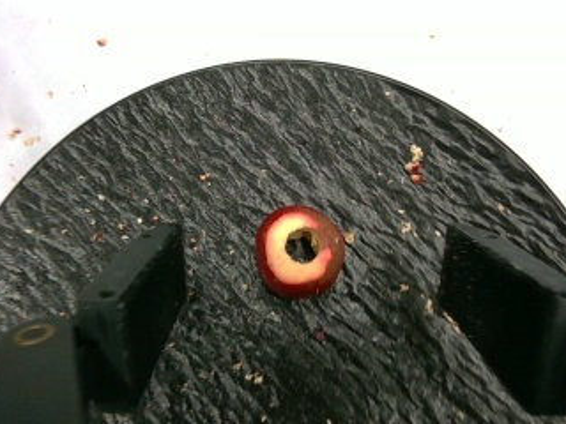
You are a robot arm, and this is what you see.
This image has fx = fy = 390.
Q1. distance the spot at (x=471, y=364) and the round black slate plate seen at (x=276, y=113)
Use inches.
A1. 4.2 in

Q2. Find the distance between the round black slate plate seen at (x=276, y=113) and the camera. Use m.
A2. 0.138 m

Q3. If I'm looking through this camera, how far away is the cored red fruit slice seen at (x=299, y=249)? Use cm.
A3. 12.0 cm

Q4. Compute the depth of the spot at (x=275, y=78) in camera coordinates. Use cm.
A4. 13.7 cm

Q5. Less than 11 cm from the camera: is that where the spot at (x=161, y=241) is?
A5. Yes

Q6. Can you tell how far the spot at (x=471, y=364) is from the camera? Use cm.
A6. 12.2 cm

